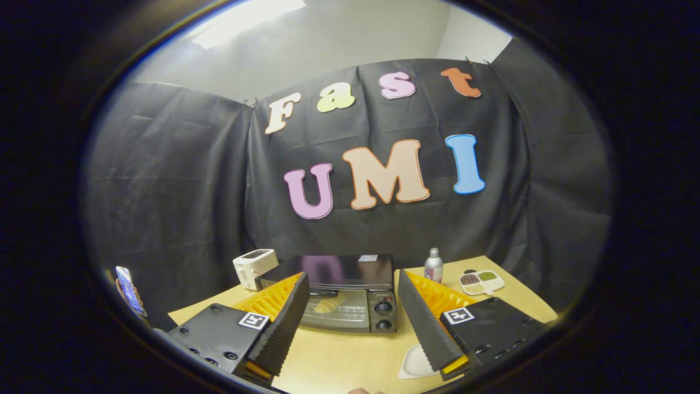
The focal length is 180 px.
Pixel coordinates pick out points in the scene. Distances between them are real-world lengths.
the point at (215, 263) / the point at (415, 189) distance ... 43.2 inches
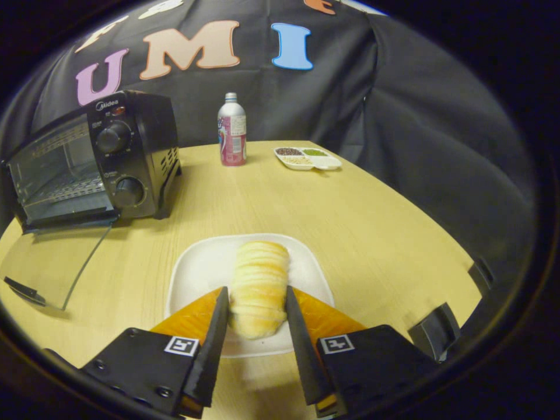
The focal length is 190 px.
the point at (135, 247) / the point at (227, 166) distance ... 11.7 inches
